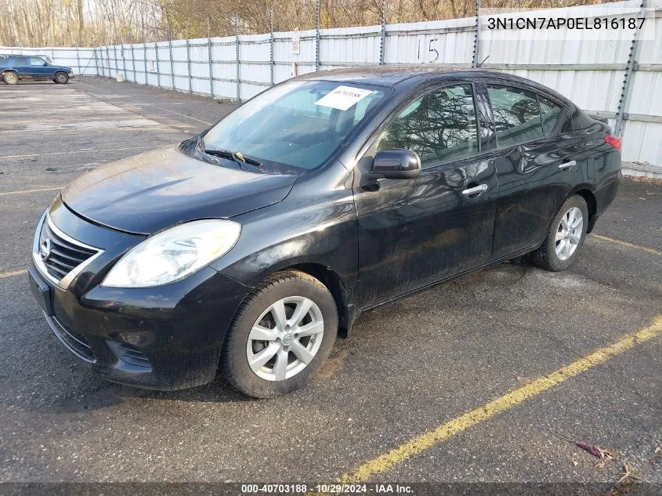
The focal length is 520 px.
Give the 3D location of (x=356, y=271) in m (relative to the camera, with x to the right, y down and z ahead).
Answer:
(0.14, 0.13, 2.96)

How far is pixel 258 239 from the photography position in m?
2.53

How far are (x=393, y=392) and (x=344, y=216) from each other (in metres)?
1.02

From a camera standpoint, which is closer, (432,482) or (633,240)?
(432,482)

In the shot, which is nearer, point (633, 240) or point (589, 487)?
point (589, 487)

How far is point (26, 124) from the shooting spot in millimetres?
14305

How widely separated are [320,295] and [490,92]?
6.75 ft

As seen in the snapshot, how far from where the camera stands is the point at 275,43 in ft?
57.7

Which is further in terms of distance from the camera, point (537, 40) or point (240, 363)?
point (537, 40)

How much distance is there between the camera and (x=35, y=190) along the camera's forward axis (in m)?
7.14

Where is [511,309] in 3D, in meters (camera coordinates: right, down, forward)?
(1.36, 0.47, 3.91)

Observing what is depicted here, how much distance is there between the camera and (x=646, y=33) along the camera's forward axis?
7.53m

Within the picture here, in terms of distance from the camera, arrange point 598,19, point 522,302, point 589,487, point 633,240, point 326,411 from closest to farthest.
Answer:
point 589,487, point 326,411, point 522,302, point 633,240, point 598,19

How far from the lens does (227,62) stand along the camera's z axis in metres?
21.1

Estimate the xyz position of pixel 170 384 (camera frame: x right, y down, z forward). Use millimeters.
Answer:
(-770, 654, 2494)

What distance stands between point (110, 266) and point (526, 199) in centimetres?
292

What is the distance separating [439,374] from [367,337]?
1.92 feet

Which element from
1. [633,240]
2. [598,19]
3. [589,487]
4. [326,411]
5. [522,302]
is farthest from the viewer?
[598,19]

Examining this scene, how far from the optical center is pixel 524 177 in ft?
12.5

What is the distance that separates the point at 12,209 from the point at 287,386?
5.07 meters

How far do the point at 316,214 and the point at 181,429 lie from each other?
128cm

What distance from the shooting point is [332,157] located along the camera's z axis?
296 cm

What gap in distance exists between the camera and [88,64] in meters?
46.9
